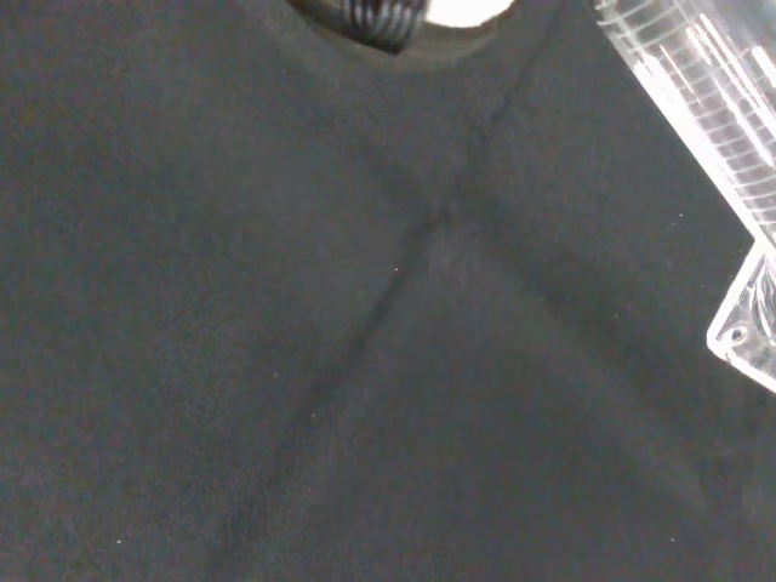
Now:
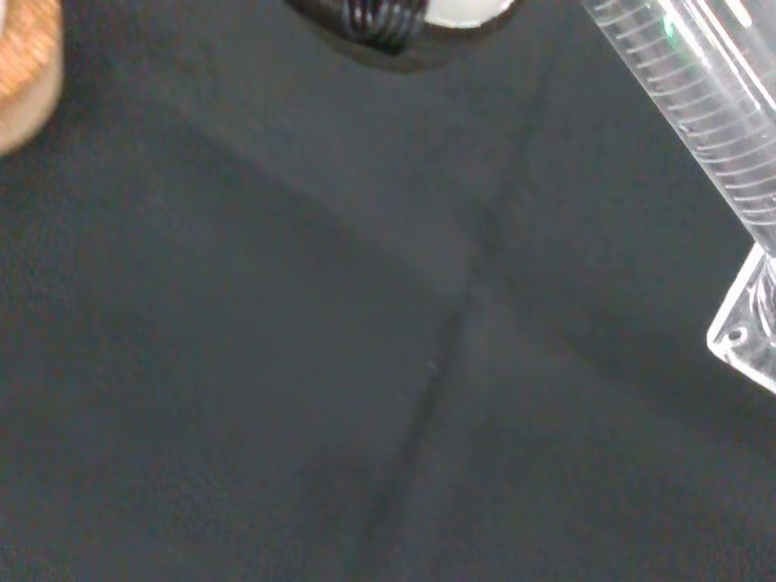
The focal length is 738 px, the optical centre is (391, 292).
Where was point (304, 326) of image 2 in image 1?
[272, 200]
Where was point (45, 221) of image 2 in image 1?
[13, 22]
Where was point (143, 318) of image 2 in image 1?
[106, 154]
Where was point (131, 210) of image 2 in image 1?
[109, 31]
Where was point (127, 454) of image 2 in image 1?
[70, 294]
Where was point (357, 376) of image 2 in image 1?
[315, 261]
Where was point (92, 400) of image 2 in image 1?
[40, 231]
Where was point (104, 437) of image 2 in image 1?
[48, 272]
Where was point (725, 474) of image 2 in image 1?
[627, 416]
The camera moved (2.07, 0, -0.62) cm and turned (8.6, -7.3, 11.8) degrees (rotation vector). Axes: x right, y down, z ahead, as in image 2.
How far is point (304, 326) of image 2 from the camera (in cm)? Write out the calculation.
In image 1: (272, 200)
Lens distortion: small
With the camera's turn undone = (272, 200) rotated by (-8.6, 7.3, -11.8) degrees = (362, 327)
Parallax in x = 362 - 304 = 58 px
Pixels from centre = 362 - 391 = -29 px
Depth = (focal length · move right - pixels from centre · move ahead) / parallax = (738 · 2.07 - (-29) · (-0.62)) / 58 = (1527.66 - 17.98) / 58 = 1509.68 / 58 = 26.0 cm
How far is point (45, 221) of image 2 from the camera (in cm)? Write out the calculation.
In image 1: (13, 22)
Lens distortion: small
With the camera's turn undone = (13, 22) rotated by (-8.6, 7.3, -11.8) degrees = (103, 218)
Parallax in x = 103 - 45 = 58 px
Pixels from centre = 103 - 391 = -288 px
Depth = (focal length · move right - pixels from centre · move ahead) / parallax = (738 · 2.07 - (-288) · (-0.62)) / 58 = (1527.66 - 178.56) / 58 = 1349.1 / 58 = 23.3 cm
